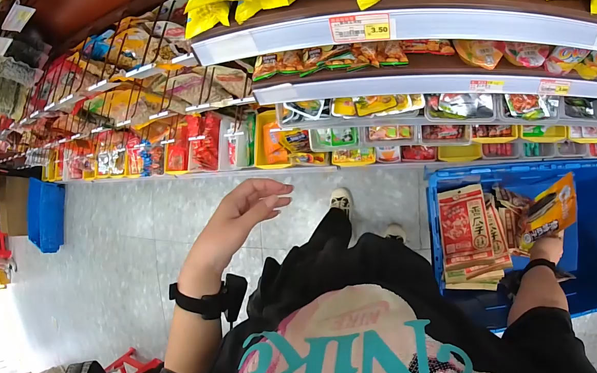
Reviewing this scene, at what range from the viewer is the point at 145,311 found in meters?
1.852

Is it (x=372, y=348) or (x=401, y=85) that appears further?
(x=401, y=85)

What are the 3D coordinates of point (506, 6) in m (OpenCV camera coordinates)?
(0.230, -0.217, 0.264)

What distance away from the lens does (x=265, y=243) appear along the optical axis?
5.084 ft

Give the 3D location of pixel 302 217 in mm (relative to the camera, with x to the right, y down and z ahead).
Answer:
(17, 147, 1505)

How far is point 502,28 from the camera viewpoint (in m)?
0.284

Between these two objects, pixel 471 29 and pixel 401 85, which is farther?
pixel 401 85

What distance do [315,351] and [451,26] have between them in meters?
0.386

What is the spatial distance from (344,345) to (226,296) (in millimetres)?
216

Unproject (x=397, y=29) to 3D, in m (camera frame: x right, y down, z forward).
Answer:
(0.108, -0.186, 0.323)

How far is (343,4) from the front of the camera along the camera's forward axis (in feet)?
1.043

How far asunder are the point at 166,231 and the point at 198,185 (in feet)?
1.256

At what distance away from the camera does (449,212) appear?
2.455ft

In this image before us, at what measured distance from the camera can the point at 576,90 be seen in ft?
1.288

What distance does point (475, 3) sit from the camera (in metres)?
0.277

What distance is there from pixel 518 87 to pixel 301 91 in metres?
0.399

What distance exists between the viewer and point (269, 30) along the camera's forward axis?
13.99 inches

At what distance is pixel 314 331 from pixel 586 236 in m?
0.944

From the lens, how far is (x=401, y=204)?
1354mm

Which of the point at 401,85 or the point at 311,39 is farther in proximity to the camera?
the point at 401,85

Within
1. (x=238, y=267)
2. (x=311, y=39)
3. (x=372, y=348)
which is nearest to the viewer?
(x=372, y=348)

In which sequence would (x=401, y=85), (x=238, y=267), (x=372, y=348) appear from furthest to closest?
(x=238, y=267) > (x=401, y=85) > (x=372, y=348)

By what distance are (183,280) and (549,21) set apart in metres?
0.568
